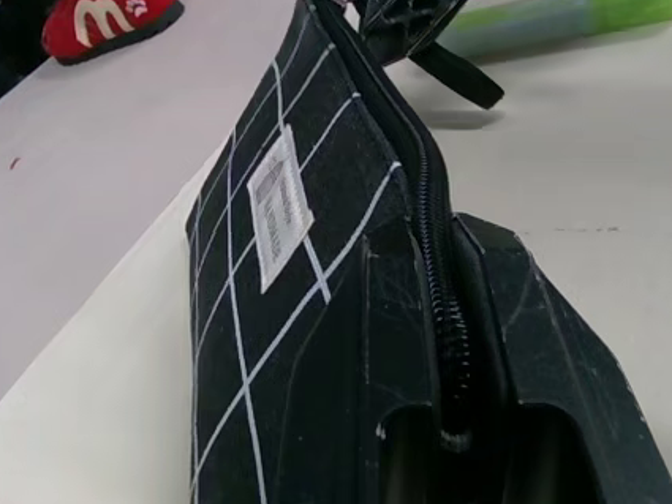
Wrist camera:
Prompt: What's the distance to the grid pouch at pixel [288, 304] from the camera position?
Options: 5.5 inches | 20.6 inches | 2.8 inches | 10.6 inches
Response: 5.5 inches

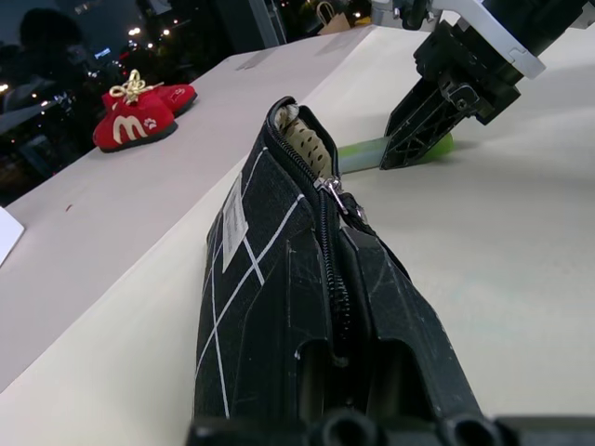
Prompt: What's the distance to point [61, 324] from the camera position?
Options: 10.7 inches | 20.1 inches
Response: 10.7 inches

